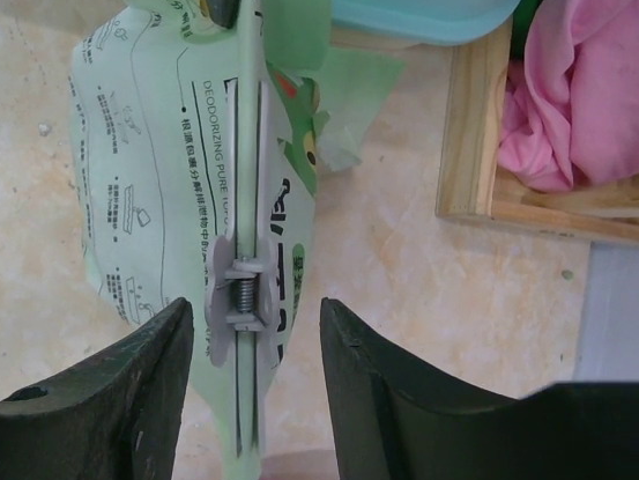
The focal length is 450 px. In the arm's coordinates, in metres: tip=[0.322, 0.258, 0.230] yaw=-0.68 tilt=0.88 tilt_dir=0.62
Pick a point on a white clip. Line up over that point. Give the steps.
White clip: pixel (243, 281)
Where the gripper would land: (249, 306)
Gap right in the image ≈ -0.003 m
Gap up in the image ≈ 0.010 m
Image right, in the arm's axes = (cos(yaw), sin(yaw)) = (cos(-0.68), sin(-0.68)) = (0.778, -0.629)
Image up, in the arm's axes = (-sin(yaw), cos(yaw)) = (0.629, 0.778)
Move = gap right * image right + gap up * image up = -0.003 * (0.778, -0.629) + 0.010 * (0.629, 0.778) = (0.004, 0.010) m
New position = tip + move = (0.322, 0.258) + (0.004, 0.010) = (0.326, 0.268) m
Length of the move = sqrt(0.004^2 + 0.010^2) = 0.011 m
Lined up before moving (within 0.02 m)? 0.011 < 0.02, so yes
